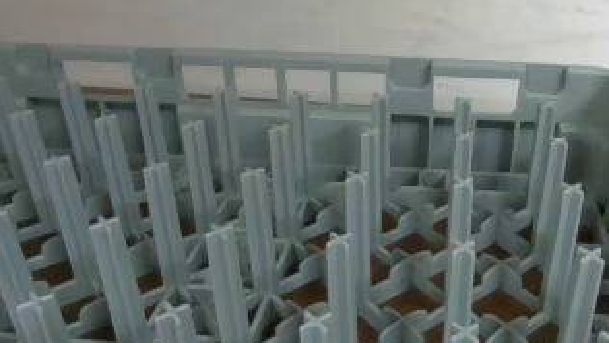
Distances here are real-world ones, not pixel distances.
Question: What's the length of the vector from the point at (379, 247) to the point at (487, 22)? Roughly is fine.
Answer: 28 cm

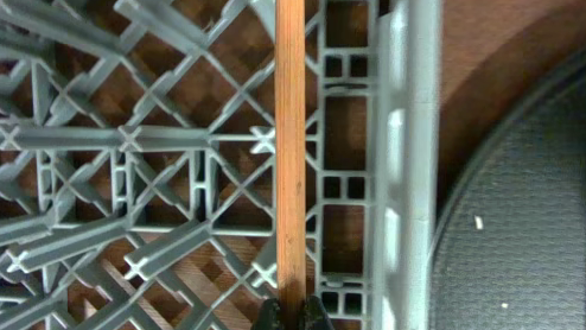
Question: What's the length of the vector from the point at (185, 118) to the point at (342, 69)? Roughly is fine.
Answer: 10 cm

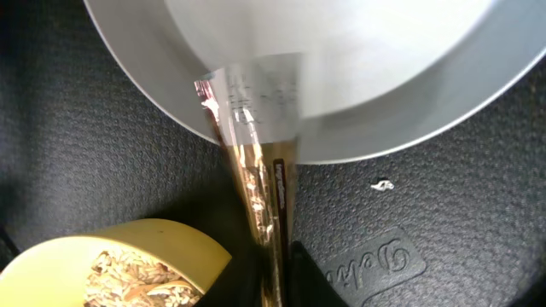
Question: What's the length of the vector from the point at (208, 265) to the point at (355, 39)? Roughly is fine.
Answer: 11 cm

